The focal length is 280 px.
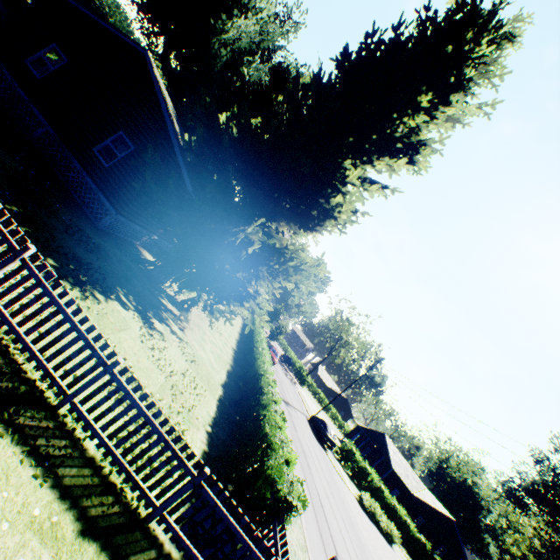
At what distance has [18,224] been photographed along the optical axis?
7.50 m

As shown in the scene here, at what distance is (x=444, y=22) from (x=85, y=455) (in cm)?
2273

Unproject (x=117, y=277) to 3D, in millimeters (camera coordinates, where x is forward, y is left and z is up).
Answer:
(10992, 6372, 86)

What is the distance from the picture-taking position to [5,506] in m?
3.34

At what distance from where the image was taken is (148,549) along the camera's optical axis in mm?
4559

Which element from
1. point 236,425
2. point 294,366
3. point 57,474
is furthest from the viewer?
point 294,366

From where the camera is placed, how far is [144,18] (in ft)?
91.2

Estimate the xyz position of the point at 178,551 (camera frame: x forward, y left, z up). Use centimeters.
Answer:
(504, 182, -489)

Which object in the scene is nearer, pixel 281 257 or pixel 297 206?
pixel 281 257

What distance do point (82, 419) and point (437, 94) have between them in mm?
19974

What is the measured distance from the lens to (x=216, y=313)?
12.3m

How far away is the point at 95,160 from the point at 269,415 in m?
13.5

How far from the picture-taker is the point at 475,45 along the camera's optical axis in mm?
13625

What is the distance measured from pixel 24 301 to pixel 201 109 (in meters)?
10.4

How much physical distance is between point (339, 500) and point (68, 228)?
2185 cm

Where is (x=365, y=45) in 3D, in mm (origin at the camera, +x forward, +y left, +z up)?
(13164, -4011, 11004)

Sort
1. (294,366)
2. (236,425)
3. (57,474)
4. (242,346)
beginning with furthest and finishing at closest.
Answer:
(294,366), (242,346), (236,425), (57,474)

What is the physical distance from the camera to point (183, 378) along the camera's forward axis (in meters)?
10.1

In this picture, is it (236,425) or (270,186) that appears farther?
(270,186)

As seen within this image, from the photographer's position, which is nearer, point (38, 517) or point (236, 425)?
point (38, 517)

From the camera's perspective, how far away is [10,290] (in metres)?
4.86

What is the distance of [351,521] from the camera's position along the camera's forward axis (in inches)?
701

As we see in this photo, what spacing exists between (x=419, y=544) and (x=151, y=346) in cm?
4143
